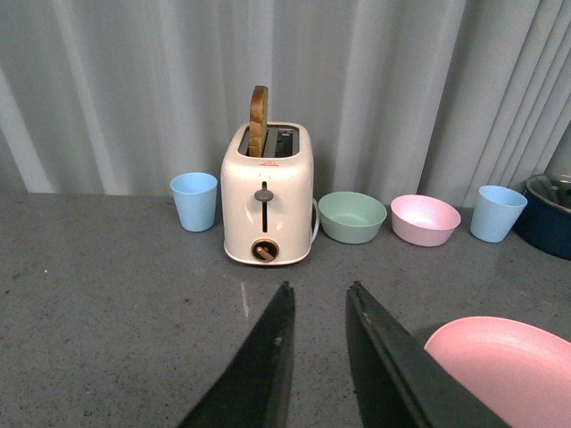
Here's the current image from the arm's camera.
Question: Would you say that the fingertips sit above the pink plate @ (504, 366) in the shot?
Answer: yes

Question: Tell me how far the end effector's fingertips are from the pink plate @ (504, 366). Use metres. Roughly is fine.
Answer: 0.41

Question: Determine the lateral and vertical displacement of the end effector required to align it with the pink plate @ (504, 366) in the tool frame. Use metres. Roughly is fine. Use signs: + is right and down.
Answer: [0.24, 0.28]

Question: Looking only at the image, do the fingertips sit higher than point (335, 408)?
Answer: yes

